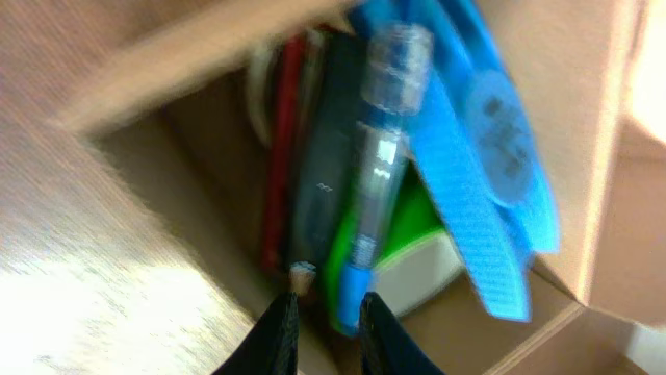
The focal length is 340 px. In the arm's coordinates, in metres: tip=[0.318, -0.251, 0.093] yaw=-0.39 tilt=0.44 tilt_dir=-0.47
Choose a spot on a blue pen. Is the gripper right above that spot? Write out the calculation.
Blue pen: pixel (401, 45)
Going straight down, the gripper lands at: (282, 226)
Gap right in the image ~ 0.034 m
Gap up in the image ~ 0.066 m
Image right, in the arm's axes = (cos(yaw), sin(yaw)) = (cos(-0.39), sin(-0.39)) = (0.925, -0.380)
Image up, in the arm's axes = (-sin(yaw), cos(yaw)) = (0.380, 0.925)
Move = gap right * image right + gap up * image up = 0.034 * (0.925, -0.380) + 0.066 * (0.380, 0.925) = (0.057, 0.048) m
Target = tip + move = (0.318, -0.251) + (0.057, 0.048) = (0.375, -0.203) m
Distance to move = sqrt(0.057**2 + 0.048**2) = 0.075 m
Lined up (within 0.02 m)? 0.075 >= 0.02, so no
